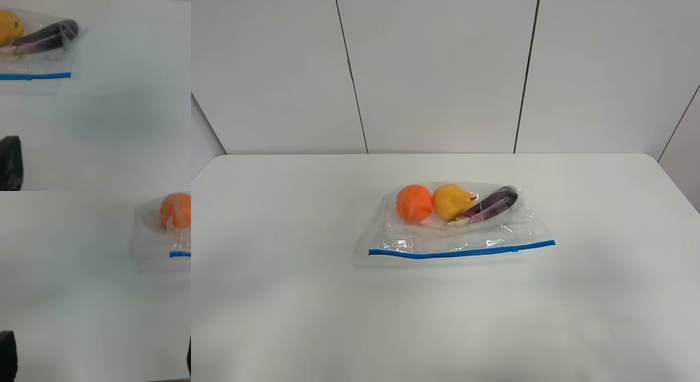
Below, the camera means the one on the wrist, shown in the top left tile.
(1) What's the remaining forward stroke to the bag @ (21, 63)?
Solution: Estimated 15.9 in.
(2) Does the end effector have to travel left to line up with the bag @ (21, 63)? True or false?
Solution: true
